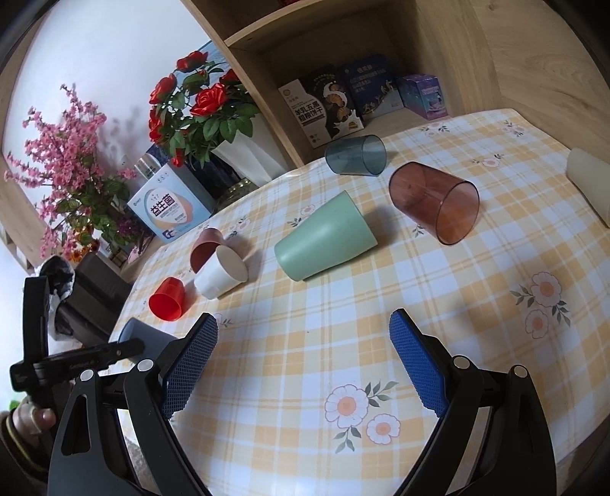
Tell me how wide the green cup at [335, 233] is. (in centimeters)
6.1 centimeters, roughly.

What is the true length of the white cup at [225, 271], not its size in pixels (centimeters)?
I'd put the white cup at [225, 271] at 8.3 centimeters.

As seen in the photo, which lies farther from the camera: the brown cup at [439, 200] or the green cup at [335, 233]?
It would be the green cup.

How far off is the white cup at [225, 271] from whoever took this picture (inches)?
That's 12.4 inches.

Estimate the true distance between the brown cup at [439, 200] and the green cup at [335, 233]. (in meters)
Close to 0.111 meters.

